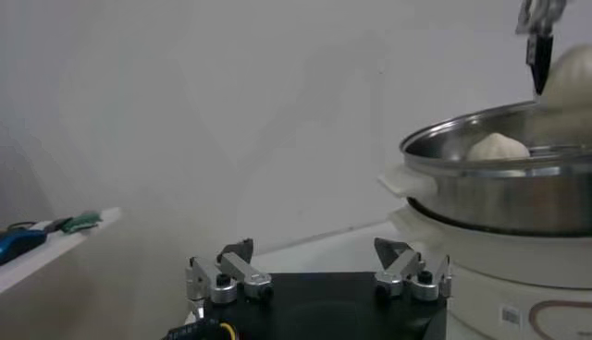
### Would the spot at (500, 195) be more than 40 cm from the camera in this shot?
Nope

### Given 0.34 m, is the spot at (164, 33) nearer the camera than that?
Nope

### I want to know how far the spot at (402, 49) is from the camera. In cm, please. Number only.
61.8

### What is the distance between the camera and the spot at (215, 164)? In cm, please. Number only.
65.8

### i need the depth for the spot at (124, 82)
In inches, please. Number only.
23.9

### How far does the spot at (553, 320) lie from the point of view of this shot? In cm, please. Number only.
27.2

